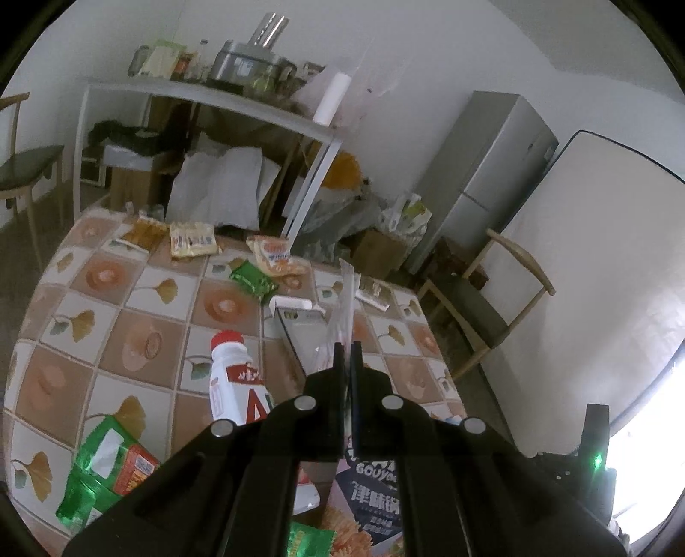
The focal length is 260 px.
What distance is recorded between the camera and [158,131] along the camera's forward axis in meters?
0.870

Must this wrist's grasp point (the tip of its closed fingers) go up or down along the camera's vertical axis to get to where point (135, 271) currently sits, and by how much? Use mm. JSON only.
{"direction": "up", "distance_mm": 59}

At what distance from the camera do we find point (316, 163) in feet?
4.060

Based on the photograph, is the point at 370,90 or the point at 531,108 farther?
the point at 531,108

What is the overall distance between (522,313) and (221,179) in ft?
5.168

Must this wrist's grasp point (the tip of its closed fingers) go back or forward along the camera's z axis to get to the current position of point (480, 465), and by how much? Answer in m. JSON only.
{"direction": "back", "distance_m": 0.086}

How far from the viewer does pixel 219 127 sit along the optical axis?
4.499 ft

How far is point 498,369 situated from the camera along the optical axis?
4.231 ft

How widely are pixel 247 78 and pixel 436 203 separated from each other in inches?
59.76

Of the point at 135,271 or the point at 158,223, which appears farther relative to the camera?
the point at 158,223

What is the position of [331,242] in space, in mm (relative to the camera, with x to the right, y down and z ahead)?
(-53, -221, 1258)

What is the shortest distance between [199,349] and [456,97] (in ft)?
7.788

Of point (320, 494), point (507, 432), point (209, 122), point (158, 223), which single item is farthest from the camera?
point (209, 122)

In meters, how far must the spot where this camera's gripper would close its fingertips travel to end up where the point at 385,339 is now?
0.339

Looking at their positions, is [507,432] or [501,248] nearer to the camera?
[507,432]

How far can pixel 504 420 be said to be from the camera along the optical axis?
1131mm

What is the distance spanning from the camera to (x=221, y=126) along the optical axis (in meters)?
1.370

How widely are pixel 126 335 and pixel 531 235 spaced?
1.897 m

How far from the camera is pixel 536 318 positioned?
117.8cm

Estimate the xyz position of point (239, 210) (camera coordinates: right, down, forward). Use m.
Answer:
(-0.554, -0.418, 1.294)

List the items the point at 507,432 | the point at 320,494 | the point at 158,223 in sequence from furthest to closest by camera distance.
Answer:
the point at 507,432 → the point at 158,223 → the point at 320,494

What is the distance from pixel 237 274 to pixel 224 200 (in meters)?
1.061

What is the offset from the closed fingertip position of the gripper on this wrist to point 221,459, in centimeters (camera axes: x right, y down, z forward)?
(-2.8, 0.5, -8.3)

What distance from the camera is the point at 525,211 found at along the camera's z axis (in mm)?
1447

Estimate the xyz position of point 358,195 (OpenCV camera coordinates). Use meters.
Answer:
(0.108, -0.633, 1.711)

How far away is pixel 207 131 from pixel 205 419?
1.833m

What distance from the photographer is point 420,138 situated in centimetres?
183.0
